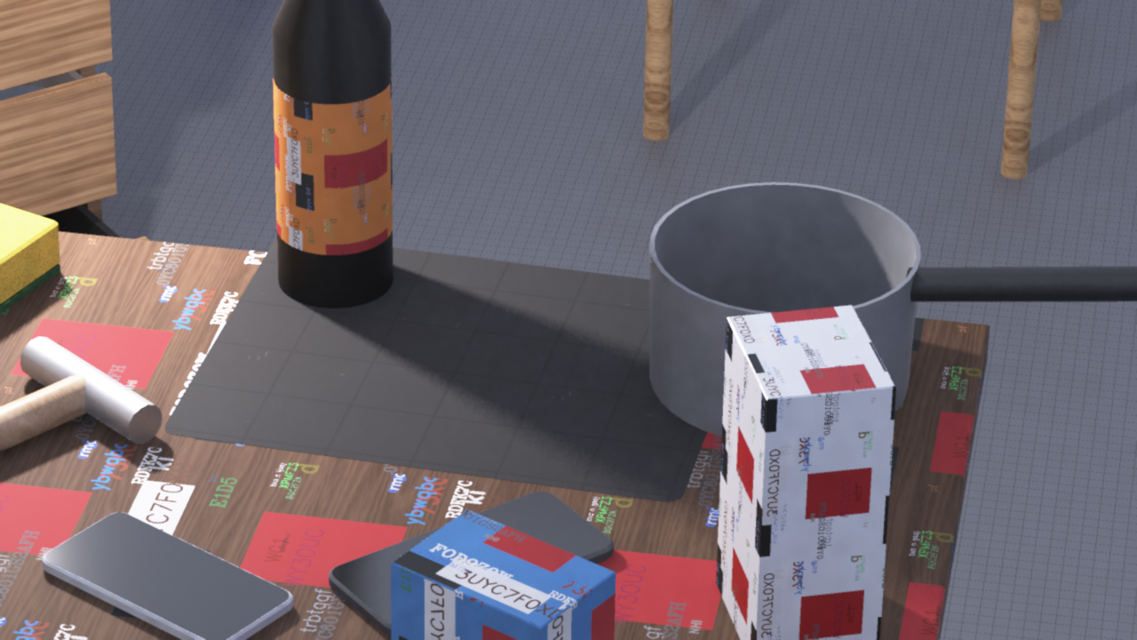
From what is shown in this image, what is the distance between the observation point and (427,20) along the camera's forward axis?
180.18 inches

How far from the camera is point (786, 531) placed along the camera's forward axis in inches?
90.32

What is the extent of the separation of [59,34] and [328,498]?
4.483ft

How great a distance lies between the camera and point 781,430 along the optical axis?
88.95 inches

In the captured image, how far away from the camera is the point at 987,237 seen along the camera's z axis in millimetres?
4169

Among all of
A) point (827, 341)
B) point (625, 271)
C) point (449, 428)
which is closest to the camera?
point (827, 341)

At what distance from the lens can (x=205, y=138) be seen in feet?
14.202

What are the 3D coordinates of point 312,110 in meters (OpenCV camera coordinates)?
(-0.163, -0.133, 2.614)

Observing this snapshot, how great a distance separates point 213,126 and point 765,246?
5.802 ft

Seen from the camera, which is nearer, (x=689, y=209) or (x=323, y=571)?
(x=323, y=571)

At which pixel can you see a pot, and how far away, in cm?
(811, 269), 266.9 cm

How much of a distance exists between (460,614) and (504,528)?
66 mm

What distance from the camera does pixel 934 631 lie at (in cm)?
237.8

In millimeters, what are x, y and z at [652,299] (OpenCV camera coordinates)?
(53, -13, 2574)

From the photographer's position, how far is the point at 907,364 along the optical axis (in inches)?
101.72

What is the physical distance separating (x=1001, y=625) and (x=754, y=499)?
1.315 m

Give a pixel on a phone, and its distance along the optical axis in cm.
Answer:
[166,580], 239.6 cm

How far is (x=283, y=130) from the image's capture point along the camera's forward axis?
8.651ft

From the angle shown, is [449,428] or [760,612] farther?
[449,428]
